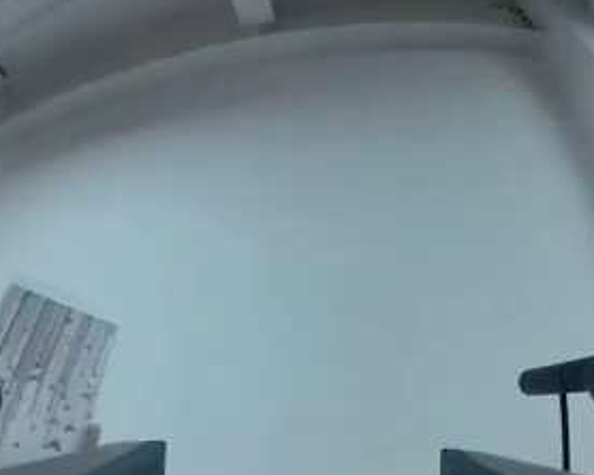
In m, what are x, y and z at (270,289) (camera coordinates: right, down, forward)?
(-0.077, 0.150, 0.921)

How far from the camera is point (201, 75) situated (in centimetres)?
141.9

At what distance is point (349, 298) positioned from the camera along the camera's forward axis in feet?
2.88

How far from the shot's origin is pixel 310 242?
968 mm

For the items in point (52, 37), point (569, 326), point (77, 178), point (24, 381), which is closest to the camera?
point (24, 381)

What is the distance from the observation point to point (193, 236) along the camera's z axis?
3.413ft

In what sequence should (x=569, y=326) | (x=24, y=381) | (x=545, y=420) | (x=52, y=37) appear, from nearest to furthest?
(x=24, y=381) → (x=545, y=420) → (x=569, y=326) → (x=52, y=37)

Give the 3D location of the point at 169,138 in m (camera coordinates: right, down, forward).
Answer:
(-0.509, -0.413, 1.267)

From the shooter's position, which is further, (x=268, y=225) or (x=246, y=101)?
(x=246, y=101)

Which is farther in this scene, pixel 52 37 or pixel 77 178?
pixel 52 37

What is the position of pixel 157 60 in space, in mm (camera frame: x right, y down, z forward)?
(-626, -821, 1363)

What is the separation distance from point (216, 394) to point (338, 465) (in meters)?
0.38

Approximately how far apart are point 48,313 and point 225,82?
139.4cm

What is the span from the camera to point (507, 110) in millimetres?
1105

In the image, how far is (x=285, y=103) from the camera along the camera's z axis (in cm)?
124.6

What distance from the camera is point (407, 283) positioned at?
0.87 meters

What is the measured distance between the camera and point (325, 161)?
1.09m

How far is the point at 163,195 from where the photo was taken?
3.733 ft

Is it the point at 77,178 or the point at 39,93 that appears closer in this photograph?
the point at 77,178

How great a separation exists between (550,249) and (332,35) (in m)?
1.16

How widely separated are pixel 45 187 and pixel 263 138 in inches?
41.22

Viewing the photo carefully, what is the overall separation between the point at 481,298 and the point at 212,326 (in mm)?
775

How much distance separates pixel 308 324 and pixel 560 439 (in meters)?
0.79
